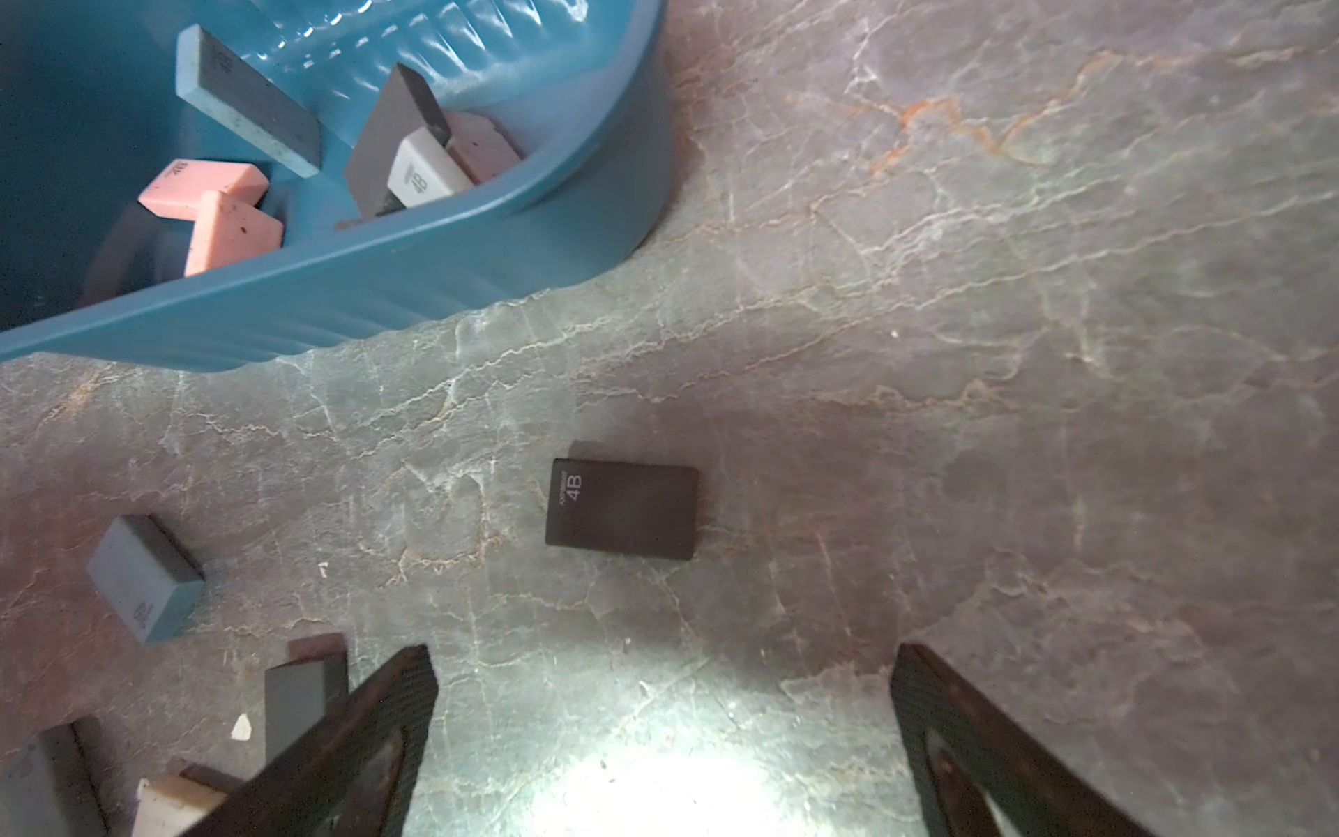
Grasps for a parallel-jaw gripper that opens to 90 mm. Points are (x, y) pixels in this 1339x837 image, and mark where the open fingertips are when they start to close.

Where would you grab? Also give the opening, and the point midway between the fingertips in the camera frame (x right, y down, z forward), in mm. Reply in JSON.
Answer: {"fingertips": [[618, 592], [633, 425]], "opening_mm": 47, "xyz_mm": [-11, 28, 145]}

